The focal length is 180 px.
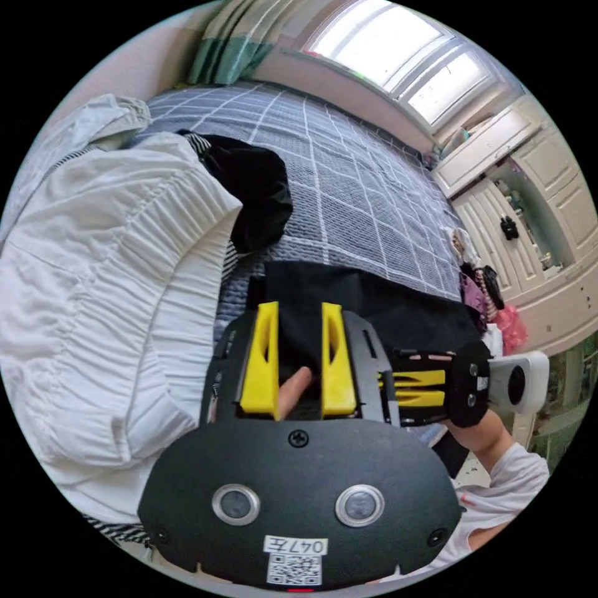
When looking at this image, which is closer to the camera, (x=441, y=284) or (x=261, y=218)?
(x=261, y=218)

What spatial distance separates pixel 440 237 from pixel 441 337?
0.624 metres

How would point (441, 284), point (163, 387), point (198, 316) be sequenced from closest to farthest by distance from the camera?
1. point (163, 387)
2. point (198, 316)
3. point (441, 284)

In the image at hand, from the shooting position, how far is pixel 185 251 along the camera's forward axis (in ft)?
0.420

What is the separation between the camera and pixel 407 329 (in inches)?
14.15

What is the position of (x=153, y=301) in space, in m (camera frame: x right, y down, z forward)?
(-0.107, -0.002, 0.101)

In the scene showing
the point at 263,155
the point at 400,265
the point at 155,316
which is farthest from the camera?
the point at 400,265

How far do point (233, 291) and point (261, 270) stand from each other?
0.176 feet

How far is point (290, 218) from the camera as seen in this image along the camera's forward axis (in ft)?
1.006

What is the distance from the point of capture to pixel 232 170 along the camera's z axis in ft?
0.668

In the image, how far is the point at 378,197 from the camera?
0.514 meters

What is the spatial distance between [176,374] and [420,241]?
78.8cm

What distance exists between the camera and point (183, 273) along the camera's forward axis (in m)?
0.131

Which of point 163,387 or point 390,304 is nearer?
point 163,387

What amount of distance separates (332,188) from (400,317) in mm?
370

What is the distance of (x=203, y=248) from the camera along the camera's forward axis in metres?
0.145

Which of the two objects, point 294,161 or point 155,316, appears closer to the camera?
point 155,316

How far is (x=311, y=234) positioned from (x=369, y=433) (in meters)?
0.318

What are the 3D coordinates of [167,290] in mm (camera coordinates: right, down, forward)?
(-108, -11, 119)

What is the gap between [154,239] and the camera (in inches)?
4.02

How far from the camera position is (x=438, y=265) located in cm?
58.7

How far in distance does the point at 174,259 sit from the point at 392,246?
50.9 cm

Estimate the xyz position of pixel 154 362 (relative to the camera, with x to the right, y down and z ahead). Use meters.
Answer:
(-0.101, 0.040, 0.092)
